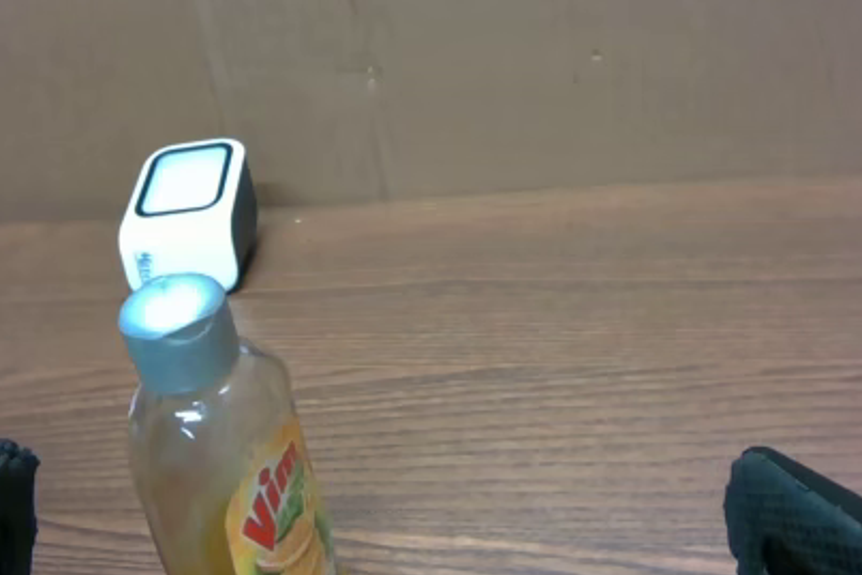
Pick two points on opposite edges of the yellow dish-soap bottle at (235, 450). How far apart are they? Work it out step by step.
True span ≈ 5.3 cm
Endpoints: (136, 480), (300, 431)
Span in the image = √((300 − 136)² + (480 − 431)²) = 171 px
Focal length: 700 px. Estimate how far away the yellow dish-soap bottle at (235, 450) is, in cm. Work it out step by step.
Depth = focal length × true span ÷ span in the image = 700 × 5.3 ÷ 171 = 21.7 cm
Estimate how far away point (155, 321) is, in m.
0.201
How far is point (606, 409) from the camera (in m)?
0.363
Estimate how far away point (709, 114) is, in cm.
57.0
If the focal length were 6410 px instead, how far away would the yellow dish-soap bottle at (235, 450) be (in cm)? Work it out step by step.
Depth = focal length × true span ÷ span in the image = 6410 × 5.3 ÷ 171 = 198.7 cm
